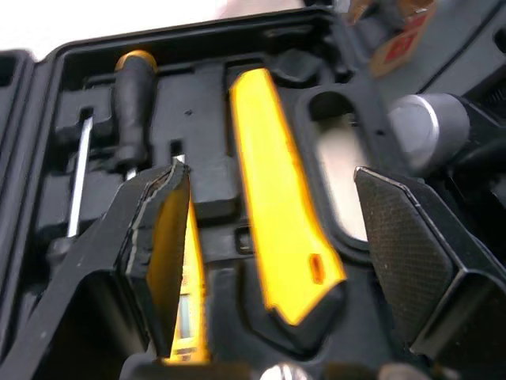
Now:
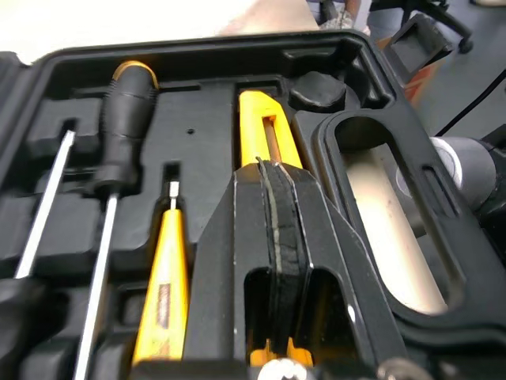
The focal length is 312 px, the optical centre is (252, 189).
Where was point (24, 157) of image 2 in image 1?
[55, 144]
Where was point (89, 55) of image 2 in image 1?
[93, 47]
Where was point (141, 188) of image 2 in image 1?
[153, 162]
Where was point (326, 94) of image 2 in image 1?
[302, 70]
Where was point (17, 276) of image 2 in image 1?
[69, 235]
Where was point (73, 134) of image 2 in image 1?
[91, 120]
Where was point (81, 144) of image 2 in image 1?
[99, 129]
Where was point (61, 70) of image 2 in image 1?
[71, 62]
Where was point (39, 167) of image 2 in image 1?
[68, 150]
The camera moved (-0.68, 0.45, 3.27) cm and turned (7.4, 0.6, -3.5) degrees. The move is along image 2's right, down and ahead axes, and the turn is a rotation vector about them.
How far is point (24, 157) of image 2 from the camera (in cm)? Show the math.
In image 1: (55, 144)
Lens distortion: small
With the camera's turn undone = (55, 144) rotated by (-7.4, -0.6, 3.5) degrees = (55, 172)
Parallax in x = 55 − 24 = 31 px
Pixels from centre = 55 − 252 = -197 px
Depth = (focal length × move right − pixels from centre × move ahead) / parallax = (312 × (-0.68) − (-197) × 3.27) / 31 = (-212.16 − (-644.19)) / 31 = 432.03 / 31 = 13.9 cm
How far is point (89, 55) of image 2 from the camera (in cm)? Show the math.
In image 1: (93, 47)
Lens distortion: small
With the camera's turn undone = (93, 47) rotated by (-7.4, -0.6, 3.5) degrees = (104, 84)
Parallax in y = 84 − 55 = 29 px
Pixels from centre = 84 − 189 = -105 px
Depth = (focal length × move down − pixels from centre × move ahead) / parallax = (312 × 0.45 − (-105) × 3.27) / 29 = (140.4 − (-343.35)) / 29 = 483.75 / 29 = 16.7 cm
